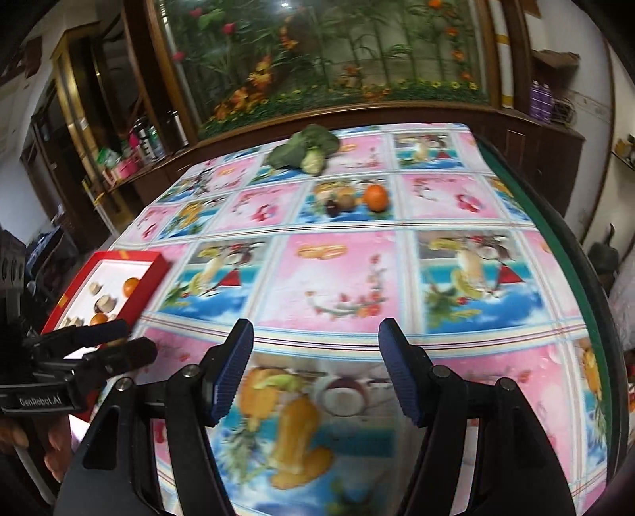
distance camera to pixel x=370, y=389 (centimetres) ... 14.1
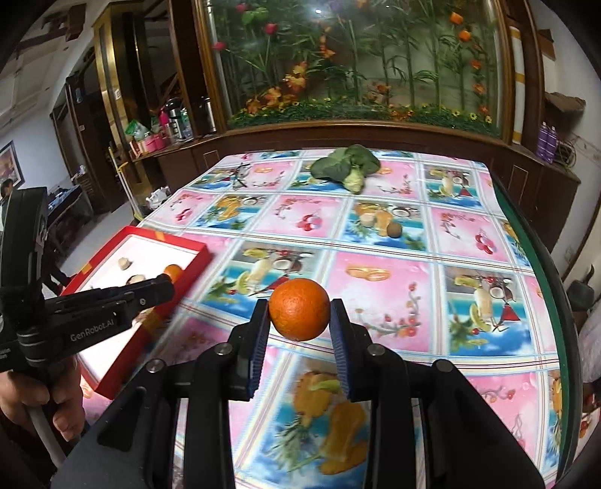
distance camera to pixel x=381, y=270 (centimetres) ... 25.7
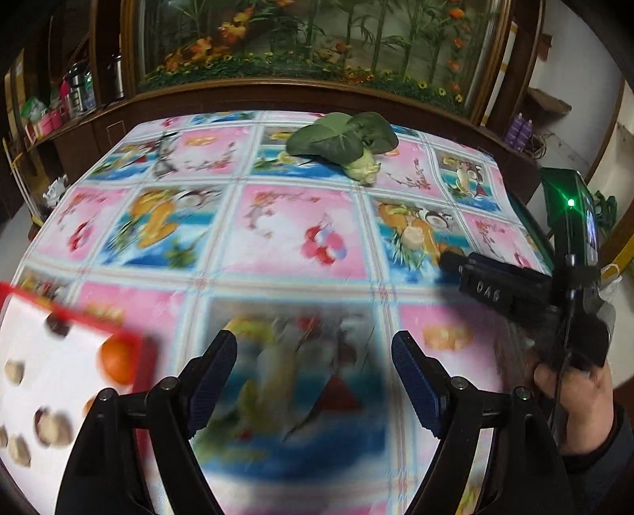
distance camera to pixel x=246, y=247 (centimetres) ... 19.6
